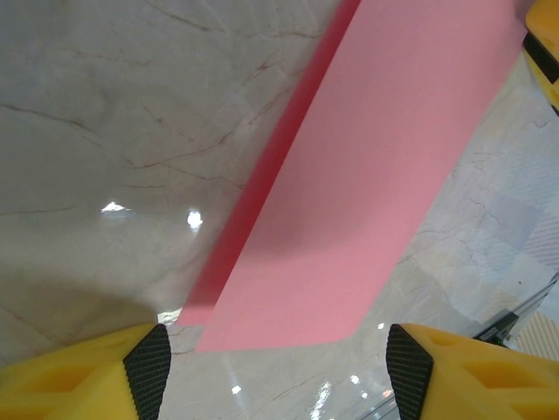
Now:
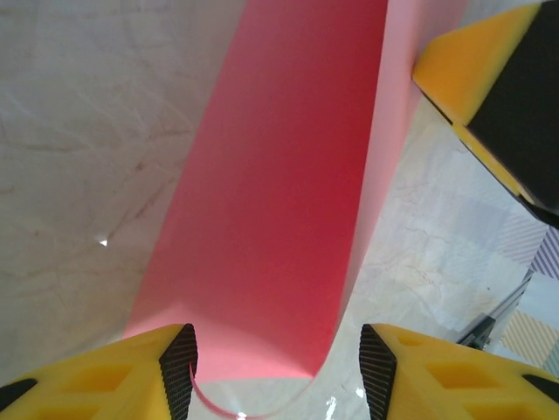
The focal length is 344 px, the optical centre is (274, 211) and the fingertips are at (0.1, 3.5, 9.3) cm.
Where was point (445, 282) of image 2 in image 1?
[487, 266]
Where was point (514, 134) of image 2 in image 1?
out of view
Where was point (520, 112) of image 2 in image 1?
out of view
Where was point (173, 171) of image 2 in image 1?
[291, 80]
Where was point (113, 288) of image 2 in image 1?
[214, 198]
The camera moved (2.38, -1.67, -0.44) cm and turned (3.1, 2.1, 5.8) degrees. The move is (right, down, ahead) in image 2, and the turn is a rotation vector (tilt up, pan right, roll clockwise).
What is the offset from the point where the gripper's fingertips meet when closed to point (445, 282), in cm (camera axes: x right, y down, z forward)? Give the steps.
Same point in image 1: (487, 266)
Lens distortion: small
Without the rotation = (487, 266) rotated by (-3.1, -2.1, -5.8) degrees = (477, 263)
Parallax in x = 477 - 445 = 32 px
Pixels from centre = 477 - 274 = 203 px
Depth = (focal length * move right - pixels from centre * move ahead) / parallax = (344 * 2.38 - 203 * (-0.44)) / 32 = (818.72 - (-89.32)) / 32 = 908.04 / 32 = 28.4 cm
Right of the camera ~ 14.3 cm
Down from the camera ~ 5.9 cm
From the fingertips = (right, down, depth) - fingertips = (14.3, 5.9, 28.4) - (0.1, 3.5, 9.3) = (14.2, 2.4, 19.1) cm
If I closed now, would that point be between the fingertips? no
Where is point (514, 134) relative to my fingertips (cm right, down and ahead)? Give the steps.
Same point in image 1: out of view, so can't triangulate
Depth ~ 9.6 cm
Right of the camera = (x - centre x) * depth / focal length = (514 - 274) * 9.6 / 344 = 6.7 cm
Down from the camera = (y - centre y) * depth / focal length = (134 - 211) * 9.6 / 344 = -2.1 cm
From the fingertips = (right, down, depth) - fingertips = (6.7, -2.1, 9.6) - (0.1, 3.5, 9.3) = (6.6, -5.6, 0.3) cm
If I closed now, would that point be between the fingertips? no
